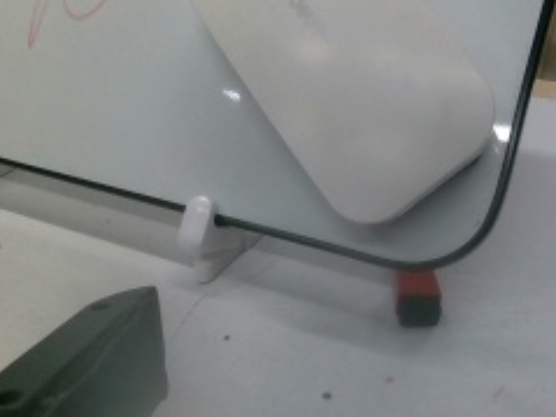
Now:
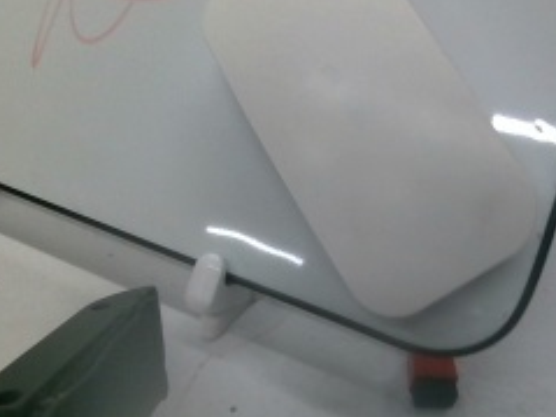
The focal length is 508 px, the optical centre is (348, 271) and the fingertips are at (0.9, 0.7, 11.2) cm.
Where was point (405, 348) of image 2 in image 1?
[387, 265]
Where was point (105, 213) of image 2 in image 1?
[99, 173]
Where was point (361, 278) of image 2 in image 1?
[337, 188]
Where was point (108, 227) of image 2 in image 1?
[102, 186]
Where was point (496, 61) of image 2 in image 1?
out of view
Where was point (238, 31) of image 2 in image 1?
out of view
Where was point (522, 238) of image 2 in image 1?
[486, 132]
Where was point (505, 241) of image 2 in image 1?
[471, 141]
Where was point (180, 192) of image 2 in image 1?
[169, 145]
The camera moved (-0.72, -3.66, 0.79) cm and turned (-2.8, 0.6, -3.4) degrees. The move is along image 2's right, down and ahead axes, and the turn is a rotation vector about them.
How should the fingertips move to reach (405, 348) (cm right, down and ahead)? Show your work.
Same point in image 1: (387, 265)
Lens distortion: small
Without the rotation = (387, 265) rotated by (2.8, -0.6, 3.4) degrees = (383, 242)
Parallax in y = 242 - 348 = -106 px
Pixels from centre = 242 - 271 = -29 px
Depth = (focal length * move down - pixels from centre * move ahead) / parallax = (508 * (-3.66) - (-29) * 0.79) / (-106) = (-1859.28 - (-22.91)) / (-106) = -1836.37 / (-106) = 17.3 cm
Right of the camera = (x - centre x) * depth / focal length = (405 - 348) * 17.3 / 508 = 1.9 cm
Down from the camera = (y - centre y) * depth / focal length = (348 - 271) * 17.3 / 508 = 2.6 cm
Offset = (right, down, depth) - fingertips = (1.9, 2.6, 17.3) - (0.9, 0.7, 11.2) = (1.0, 1.9, 6.1) cm
Would the fingertips close on that exact spot? no
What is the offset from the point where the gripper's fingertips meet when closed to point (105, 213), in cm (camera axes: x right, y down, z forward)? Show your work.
Same point in image 1: (99, 173)
Lens distortion: small
Without the rotation = (99, 173) rotated by (2.8, -0.6, 3.4) degrees = (97, 131)
Parallax in y = 131 - 213 = -82 px
Pixels from centre = 131 - 271 = -140 px
Depth = (focal length * move down - pixels from centre * move ahead) / parallax = (508 * (-3.66) - (-140) * 0.79) / (-82) = (-1859.28 - (-110.6)) / (-82) = -1748.68 / (-82) = 21.3 cm
Right of the camera = (x - centre x) * depth / focal length = (105 - 348) * 21.3 / 508 = -10.2 cm
Down from the camera = (y - centre y) * depth / focal length = (213 - 271) * 21.3 / 508 = -2.4 cm
Offset = (right, down, depth) - fingertips = (-10.2, -2.4, 21.3) - (0.9, 0.7, 11.2) = (-11.1, -3.1, 10.1) cm
Would the fingertips close on that exact spot? no
